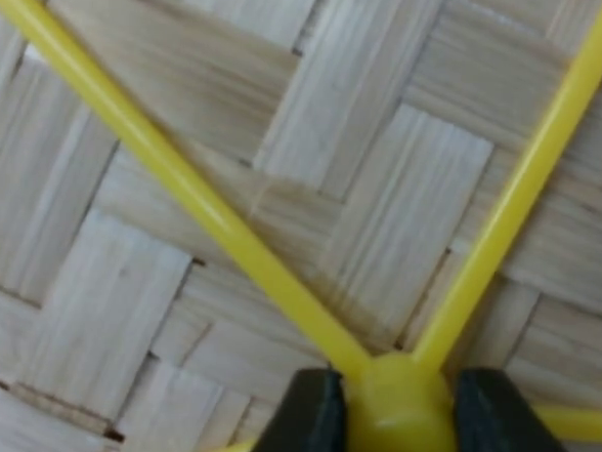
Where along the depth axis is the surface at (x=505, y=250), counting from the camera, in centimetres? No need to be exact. Its depth is about 11 cm.
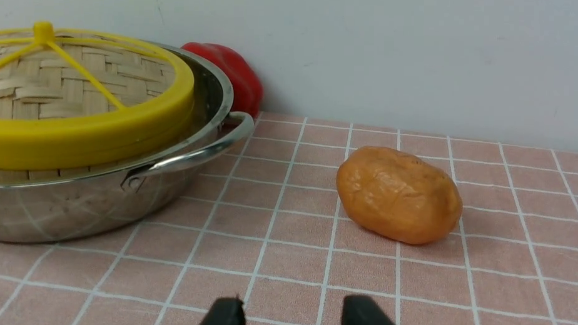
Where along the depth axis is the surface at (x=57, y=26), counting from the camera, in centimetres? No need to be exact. Its depth is about 62 cm.
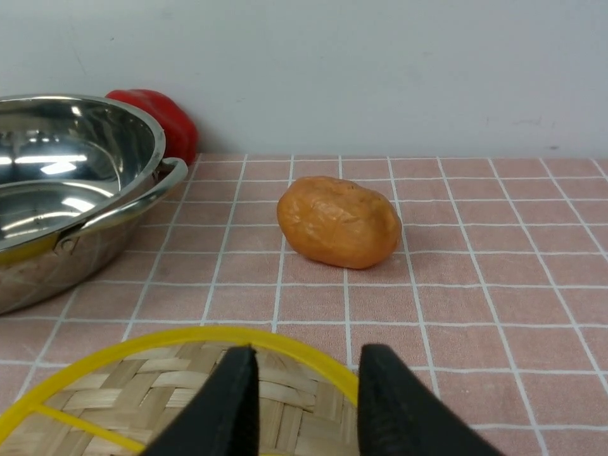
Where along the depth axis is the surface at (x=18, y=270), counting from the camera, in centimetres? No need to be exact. Its depth is about 37 cm.
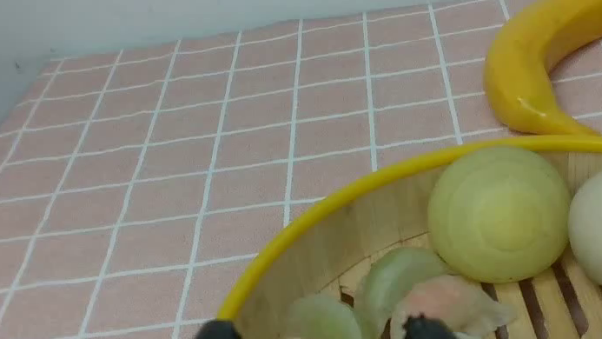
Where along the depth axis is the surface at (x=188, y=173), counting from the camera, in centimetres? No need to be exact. Its depth is about 43 cm.
